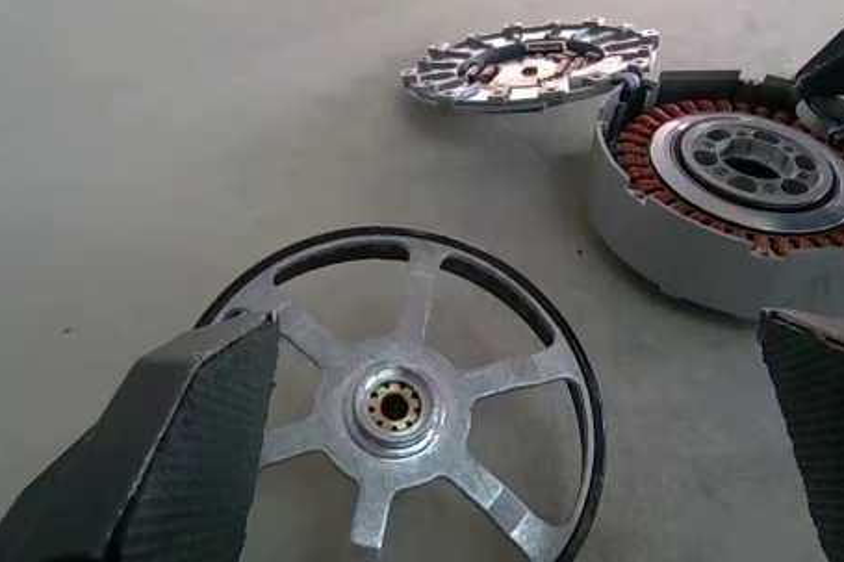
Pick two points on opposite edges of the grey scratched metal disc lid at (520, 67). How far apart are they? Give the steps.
True span ≈ 8.2 cm
Endpoints: (403, 77), (655, 56)
Span in pixels = √((655 - 403)² + (77 - 56)²) = 253 px
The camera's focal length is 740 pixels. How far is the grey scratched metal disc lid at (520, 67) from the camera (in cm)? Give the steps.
Depth = focal length · true span / span in pixels = 740 · 8.2 / 253 = 24.0 cm
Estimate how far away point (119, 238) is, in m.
0.195
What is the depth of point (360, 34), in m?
0.286
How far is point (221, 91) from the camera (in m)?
0.252
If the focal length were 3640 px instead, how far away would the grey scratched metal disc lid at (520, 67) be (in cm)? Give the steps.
Depth = focal length · true span / span in pixels = 3640 · 8.2 / 253 = 118.0 cm
